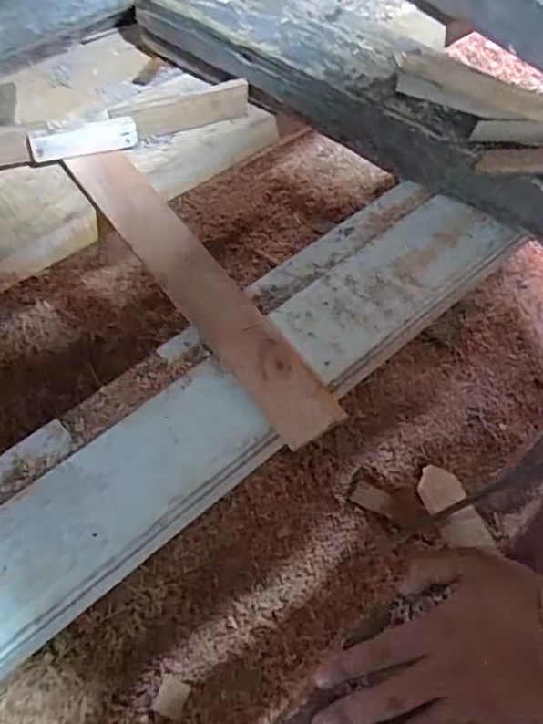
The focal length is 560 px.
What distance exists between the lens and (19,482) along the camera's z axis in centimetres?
45.0

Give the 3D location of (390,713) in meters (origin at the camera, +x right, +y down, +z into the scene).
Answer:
(0.079, 0.234, 0.373)

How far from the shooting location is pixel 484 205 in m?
0.592

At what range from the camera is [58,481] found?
44.8 centimetres

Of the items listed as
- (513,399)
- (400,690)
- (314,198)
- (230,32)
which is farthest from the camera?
(314,198)

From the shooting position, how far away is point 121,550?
16.93 inches

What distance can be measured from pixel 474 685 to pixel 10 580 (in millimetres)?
333

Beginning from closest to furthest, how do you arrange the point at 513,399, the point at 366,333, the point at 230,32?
the point at 366,333 → the point at 230,32 → the point at 513,399

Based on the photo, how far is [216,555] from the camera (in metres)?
0.790

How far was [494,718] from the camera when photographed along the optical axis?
1.228 ft

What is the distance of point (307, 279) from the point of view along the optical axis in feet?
1.809

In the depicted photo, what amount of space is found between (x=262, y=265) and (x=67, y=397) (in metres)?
0.436

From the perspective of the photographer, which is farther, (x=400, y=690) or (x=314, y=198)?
(x=314, y=198)

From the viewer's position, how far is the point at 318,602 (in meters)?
0.816

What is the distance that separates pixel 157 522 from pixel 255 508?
0.383 meters

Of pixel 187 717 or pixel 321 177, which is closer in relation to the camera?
pixel 187 717

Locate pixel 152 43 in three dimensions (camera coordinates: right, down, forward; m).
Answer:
(-0.140, -0.375, 0.660)

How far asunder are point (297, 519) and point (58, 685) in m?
0.378

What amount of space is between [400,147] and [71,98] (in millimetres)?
392

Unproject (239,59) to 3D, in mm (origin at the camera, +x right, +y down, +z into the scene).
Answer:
(-35, -325, 603)

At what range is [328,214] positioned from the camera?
1125mm

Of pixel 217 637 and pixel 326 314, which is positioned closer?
pixel 326 314

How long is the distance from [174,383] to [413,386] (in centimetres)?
59.0
